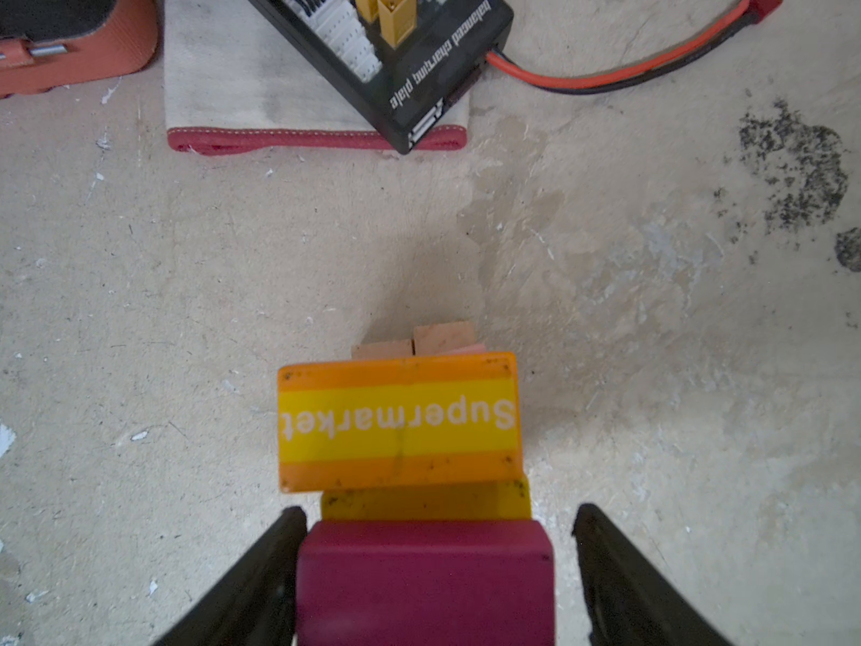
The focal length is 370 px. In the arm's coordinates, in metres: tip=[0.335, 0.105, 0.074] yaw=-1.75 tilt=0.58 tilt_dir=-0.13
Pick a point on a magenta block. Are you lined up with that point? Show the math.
Magenta block: at (434, 582)
Where the gripper would land: (434, 529)
Gap right in the image ≈ 0.001 m
Gap up in the image ≈ -0.002 m
Image right, in the arm's axes = (cos(yaw), sin(yaw)) = (cos(-1.75), sin(-1.75)) = (-0.178, -0.984)
Image up, in the arm's axes = (-sin(yaw), cos(yaw)) = (0.984, -0.178)
Move = gap right × image right + gap up × image up = 0.001 × (-0.178, -0.984) + (-0.002) × (0.984, -0.178) = (-0.002, -0.001) m
Goal = tip + move = (0.335, 0.105) + (-0.002, -0.001) = (0.333, 0.104) m
Distance to move = √((-0.002)² + (-0.001)²) = 0.002 m
Lined up (within 0.02 m)? 0.002 < 0.02, so yes
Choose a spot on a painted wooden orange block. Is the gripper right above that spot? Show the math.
Painted wooden orange block: at (416, 420)
Where the gripper would land: (434, 529)
Gap right in the image ≈ -0.004 m
Gap up in the image ≈ 0.028 m
Image right, in the arm's axes = (cos(yaw), sin(yaw)) = (cos(-1.75), sin(-1.75)) = (-0.178, -0.984)
Image up, in the arm's axes = (-sin(yaw), cos(yaw)) = (0.984, -0.178)
Move = gap right × image right + gap up × image up = -0.004 × (-0.178, -0.984) + 0.028 × (0.984, -0.178) = (0.028, -0.001) m
Goal = tip + move = (0.335, 0.105) + (0.028, -0.001) = (0.363, 0.104) m
Distance to move = √(0.028² + (-0.001)²) = 0.028 m
Lined up (within 0.02 m)? 0.028 ≥ 0.02, so no
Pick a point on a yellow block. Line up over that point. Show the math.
Yellow block: at (477, 501)
Where the gripper would land: (434, 529)
Gap right in the image ≈ 0.011 m
Gap up in the image ≈ 0.009 m
Image right, in the arm's axes = (cos(yaw), sin(yaw)) = (cos(-1.75), sin(-1.75)) = (-0.178, -0.984)
Image up, in the arm's axes = (-sin(yaw), cos(yaw)) = (0.984, -0.178)
Move = gap right × image right + gap up × image up = 0.011 × (-0.178, -0.984) + 0.009 × (0.984, -0.178) = (0.007, -0.012) m
Goal = tip + move = (0.335, 0.105) + (0.007, -0.012) = (0.342, 0.093) m
Distance to move = √(0.007² + (-0.012)²) = 0.014 m
Lined up before the move (within 0.02 m)? 0.014 < 0.02, so yes
